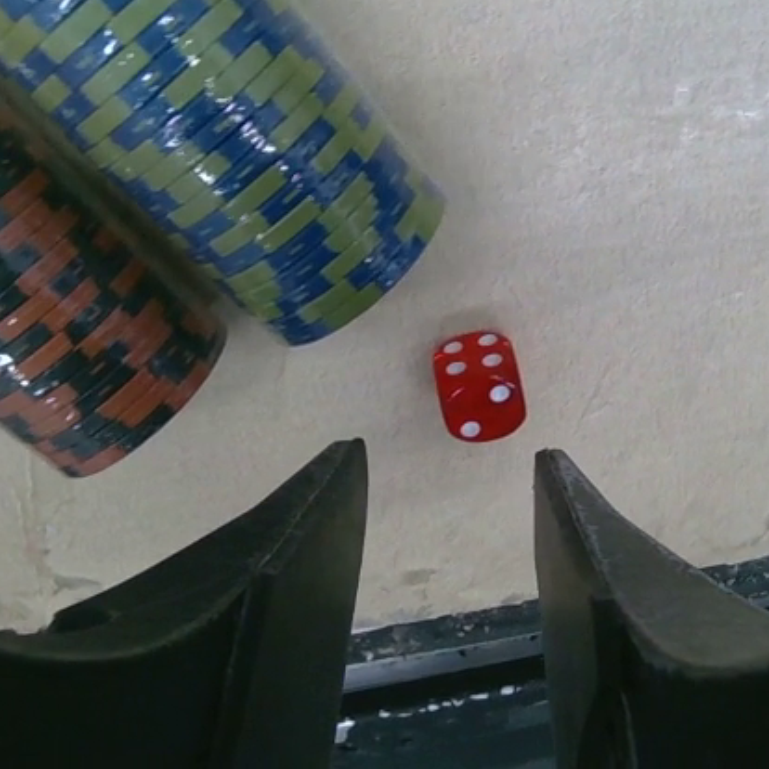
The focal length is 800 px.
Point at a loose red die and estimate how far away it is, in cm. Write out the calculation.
Position in the image: (480, 383)
Edge pixels: (468, 334), (490, 441)
Size in the image = sqrt((490 - 468)^2 + (441 - 334)^2) = 109 px
Actual size ≈ 2.3 cm
Depth = focal length * actual size / size in the image = 800 * 2.3 / 109 = 16.9 cm
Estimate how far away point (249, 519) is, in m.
0.102
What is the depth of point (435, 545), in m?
0.211
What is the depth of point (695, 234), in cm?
17.1
